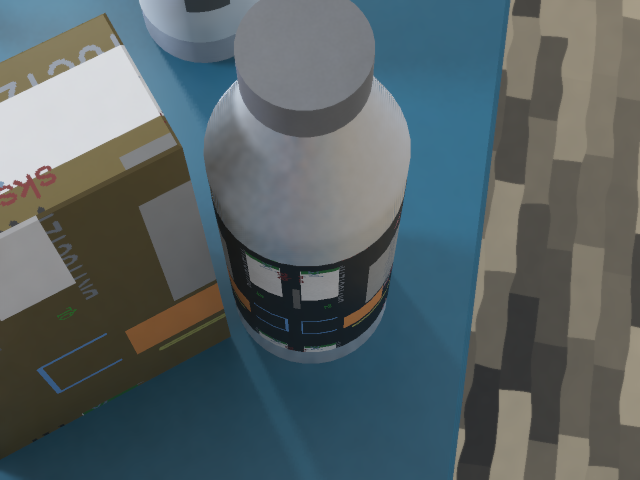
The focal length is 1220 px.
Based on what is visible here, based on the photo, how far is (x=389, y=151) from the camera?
291 millimetres

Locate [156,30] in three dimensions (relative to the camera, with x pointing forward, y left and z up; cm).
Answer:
(43.5, 5.8, 7.5)

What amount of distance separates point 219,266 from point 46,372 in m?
0.09

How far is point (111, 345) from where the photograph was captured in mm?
354

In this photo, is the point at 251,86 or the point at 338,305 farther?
the point at 338,305

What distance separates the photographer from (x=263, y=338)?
1.292ft

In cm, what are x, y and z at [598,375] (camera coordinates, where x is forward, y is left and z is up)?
(126.6, -28.9, -14.1)

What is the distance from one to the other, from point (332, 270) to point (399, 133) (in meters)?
0.04

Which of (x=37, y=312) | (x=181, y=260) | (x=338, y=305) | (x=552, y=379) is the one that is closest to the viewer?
(x=37, y=312)

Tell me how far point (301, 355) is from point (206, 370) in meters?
0.03

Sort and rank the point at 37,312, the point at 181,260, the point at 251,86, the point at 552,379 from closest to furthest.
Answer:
the point at 251,86, the point at 37,312, the point at 181,260, the point at 552,379

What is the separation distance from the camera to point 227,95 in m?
0.29

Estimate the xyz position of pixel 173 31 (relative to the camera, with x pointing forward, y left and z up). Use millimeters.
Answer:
(426, 51, 73)

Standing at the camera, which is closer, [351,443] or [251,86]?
[251,86]

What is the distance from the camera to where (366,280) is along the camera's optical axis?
340 millimetres

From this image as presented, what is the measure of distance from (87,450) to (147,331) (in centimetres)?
6.0

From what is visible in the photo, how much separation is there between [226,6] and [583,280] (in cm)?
95.1

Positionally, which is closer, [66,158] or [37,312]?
[66,158]

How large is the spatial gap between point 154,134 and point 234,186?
0.106 feet

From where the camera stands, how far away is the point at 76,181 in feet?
0.86

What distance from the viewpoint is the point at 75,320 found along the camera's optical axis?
0.32 m

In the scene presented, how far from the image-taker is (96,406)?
0.40m

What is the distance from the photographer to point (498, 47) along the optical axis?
1.464 feet
